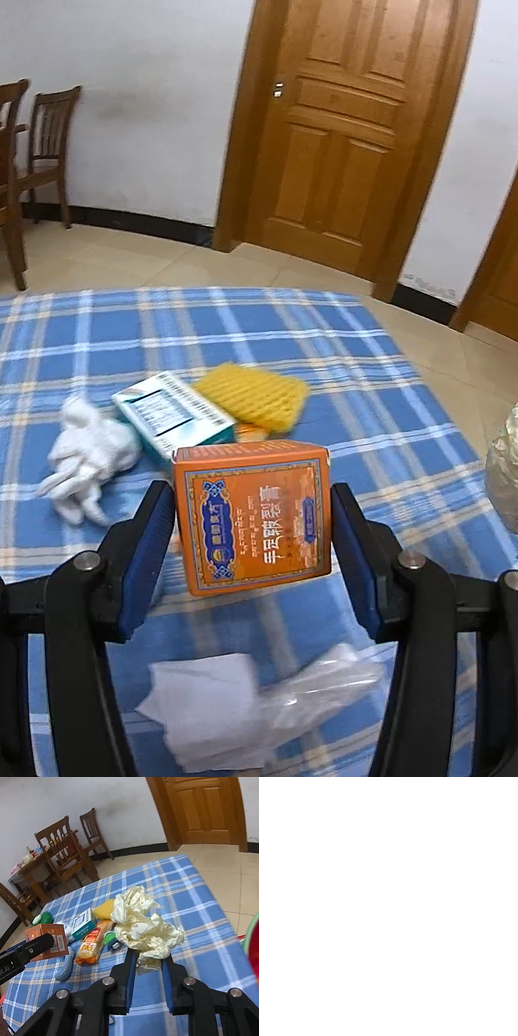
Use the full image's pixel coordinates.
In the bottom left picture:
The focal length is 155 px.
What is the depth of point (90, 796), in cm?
165.2
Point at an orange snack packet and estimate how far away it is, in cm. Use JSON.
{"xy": [93, 942], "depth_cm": 25.7}
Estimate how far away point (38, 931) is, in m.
0.155
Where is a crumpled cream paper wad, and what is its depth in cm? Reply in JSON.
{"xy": [145, 925], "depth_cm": 11.1}
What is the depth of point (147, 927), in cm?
11.1
